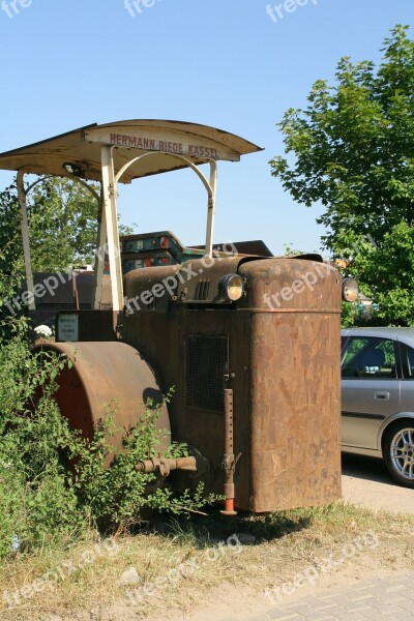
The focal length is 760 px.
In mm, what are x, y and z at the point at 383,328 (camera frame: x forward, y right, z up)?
(8922, 2076, -213)

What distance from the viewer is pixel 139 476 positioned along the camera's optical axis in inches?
192

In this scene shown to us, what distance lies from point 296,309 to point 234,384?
0.64 m

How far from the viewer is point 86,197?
2339 centimetres

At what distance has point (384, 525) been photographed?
5.99 m

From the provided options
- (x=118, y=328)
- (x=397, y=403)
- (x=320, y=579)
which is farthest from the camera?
(x=397, y=403)

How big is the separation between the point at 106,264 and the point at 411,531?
3908 mm

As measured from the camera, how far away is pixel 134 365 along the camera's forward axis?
5445 millimetres

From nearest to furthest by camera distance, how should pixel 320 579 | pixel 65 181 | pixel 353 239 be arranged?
1. pixel 320 579
2. pixel 353 239
3. pixel 65 181

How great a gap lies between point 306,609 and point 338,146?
35.1 ft

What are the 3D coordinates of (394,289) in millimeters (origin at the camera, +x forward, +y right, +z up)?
(11320, 2805, 317)

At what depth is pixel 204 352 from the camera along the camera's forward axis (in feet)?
17.0

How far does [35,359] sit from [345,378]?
457 centimetres

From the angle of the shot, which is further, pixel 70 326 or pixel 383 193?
pixel 383 193

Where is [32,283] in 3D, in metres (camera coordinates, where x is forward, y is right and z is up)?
(7.39, -1.70, 0.27)

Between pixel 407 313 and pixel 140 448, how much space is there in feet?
23.6

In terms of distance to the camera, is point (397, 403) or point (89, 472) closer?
point (89, 472)

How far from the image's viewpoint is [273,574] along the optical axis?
484 cm

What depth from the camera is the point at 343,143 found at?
13812 mm

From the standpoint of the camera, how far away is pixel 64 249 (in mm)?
21828

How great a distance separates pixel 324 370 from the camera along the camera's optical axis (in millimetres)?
5121

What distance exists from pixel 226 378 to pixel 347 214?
8.39 meters
